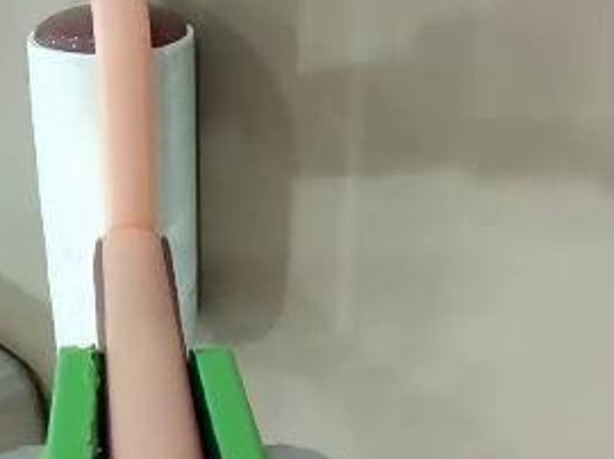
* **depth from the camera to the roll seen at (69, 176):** 0.20 m.
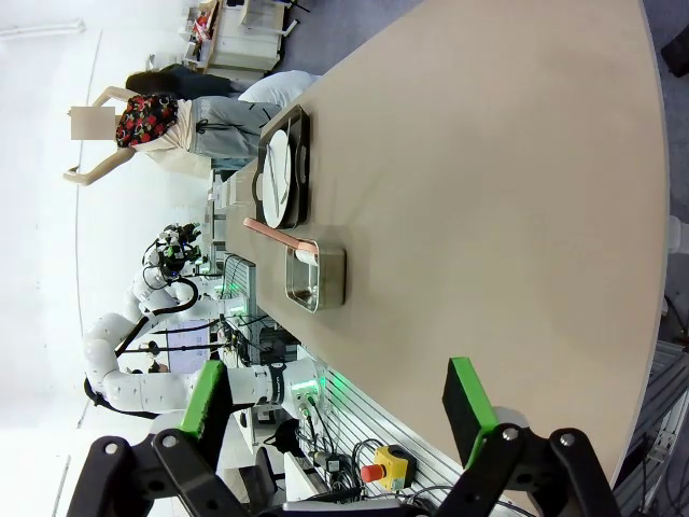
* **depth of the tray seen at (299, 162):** 0.85 m.
